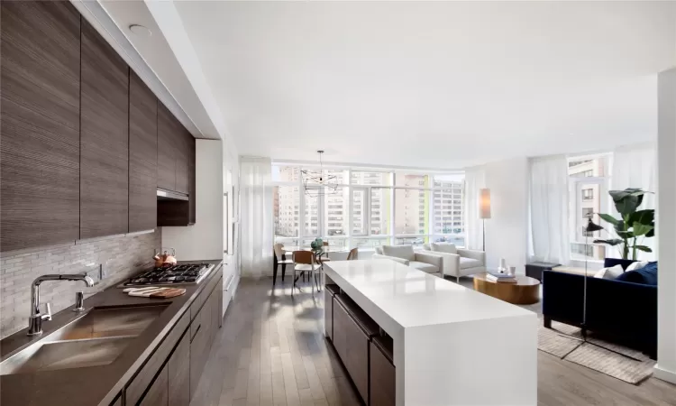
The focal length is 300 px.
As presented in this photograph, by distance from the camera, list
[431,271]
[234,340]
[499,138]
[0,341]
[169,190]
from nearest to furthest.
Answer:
[0,341], [169,190], [234,340], [499,138], [431,271]

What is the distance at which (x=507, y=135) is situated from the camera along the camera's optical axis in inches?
181

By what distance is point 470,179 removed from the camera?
7.72 metres

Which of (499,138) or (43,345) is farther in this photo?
(499,138)

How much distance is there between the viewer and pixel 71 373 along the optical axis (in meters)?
1.06

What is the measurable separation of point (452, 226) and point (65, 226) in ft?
27.8

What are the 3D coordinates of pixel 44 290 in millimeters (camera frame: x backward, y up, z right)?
(-1583, -452, -1525)

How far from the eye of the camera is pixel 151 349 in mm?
1368

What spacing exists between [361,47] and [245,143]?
11.4 ft

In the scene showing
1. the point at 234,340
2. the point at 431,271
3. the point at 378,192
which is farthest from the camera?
the point at 378,192

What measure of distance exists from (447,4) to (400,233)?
6620 mm

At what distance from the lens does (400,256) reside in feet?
20.1

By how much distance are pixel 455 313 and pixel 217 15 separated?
2157 mm

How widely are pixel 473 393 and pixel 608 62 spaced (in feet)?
8.56

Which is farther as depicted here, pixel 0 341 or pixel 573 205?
pixel 573 205

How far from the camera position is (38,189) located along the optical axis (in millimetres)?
1017

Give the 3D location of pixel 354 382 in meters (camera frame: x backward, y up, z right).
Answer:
(-2.24, -1.32, 0.12)

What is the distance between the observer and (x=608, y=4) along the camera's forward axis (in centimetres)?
169

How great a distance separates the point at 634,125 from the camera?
4047 millimetres

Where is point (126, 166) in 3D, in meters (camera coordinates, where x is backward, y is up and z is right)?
(-1.75, 0.21, -1.21)

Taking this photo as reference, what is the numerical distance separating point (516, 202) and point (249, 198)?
563 centimetres

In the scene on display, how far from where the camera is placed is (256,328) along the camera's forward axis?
142 inches

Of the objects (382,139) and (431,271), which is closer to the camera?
(382,139)
